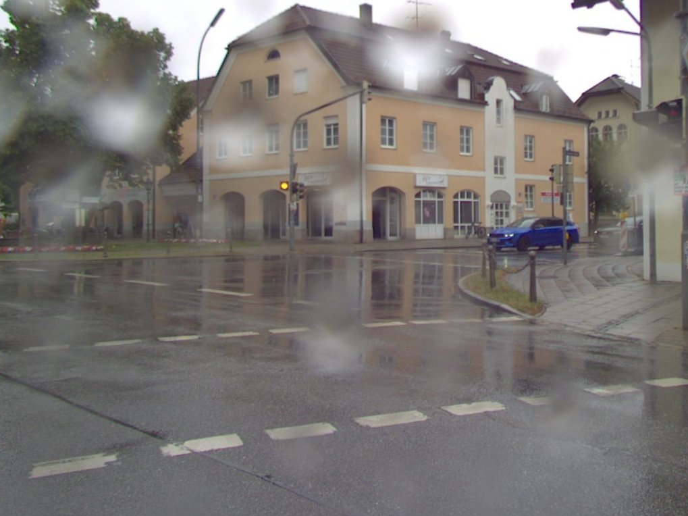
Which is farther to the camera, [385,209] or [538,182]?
[538,182]

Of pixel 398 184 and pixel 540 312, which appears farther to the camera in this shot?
pixel 398 184

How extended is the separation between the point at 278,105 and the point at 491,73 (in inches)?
615

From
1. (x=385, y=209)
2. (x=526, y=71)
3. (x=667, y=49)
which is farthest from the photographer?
(x=526, y=71)

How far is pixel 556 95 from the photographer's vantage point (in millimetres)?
47352

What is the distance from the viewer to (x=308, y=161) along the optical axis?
36421 mm

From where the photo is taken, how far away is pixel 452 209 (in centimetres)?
3835

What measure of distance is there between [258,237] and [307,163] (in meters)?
5.63

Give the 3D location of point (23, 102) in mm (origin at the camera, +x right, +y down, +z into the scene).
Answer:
(-14949, -7139, 32326)

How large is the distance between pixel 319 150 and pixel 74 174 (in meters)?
12.3

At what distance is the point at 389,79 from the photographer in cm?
3633

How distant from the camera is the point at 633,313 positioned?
10.4 meters

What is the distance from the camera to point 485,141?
39.9 meters

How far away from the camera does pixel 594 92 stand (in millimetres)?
60092

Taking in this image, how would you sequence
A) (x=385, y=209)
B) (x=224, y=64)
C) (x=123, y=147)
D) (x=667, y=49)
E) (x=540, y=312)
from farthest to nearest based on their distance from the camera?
(x=224, y=64) → (x=385, y=209) → (x=123, y=147) → (x=667, y=49) → (x=540, y=312)

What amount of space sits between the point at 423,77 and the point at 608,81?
97.3 ft

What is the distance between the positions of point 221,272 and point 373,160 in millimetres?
12694

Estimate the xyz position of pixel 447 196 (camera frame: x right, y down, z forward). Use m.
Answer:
(5.97, -3.43, 38.13)

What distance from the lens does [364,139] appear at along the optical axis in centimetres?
3435

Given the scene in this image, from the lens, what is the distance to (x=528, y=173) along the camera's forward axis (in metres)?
42.5

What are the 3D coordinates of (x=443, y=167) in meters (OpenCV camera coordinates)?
(5.72, -5.04, 37.86)

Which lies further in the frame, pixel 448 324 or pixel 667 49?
pixel 448 324

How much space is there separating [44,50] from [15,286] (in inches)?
871
